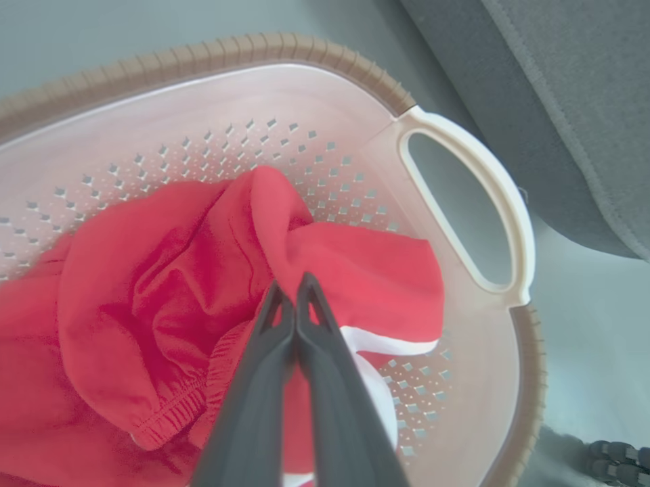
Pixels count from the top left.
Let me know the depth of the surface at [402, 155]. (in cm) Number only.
16.6
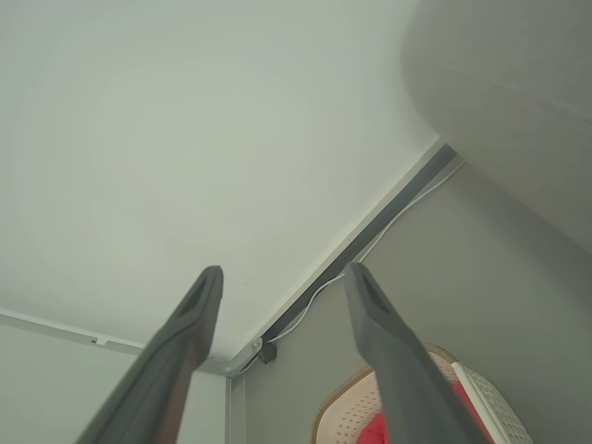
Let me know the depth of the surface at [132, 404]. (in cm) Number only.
5.7
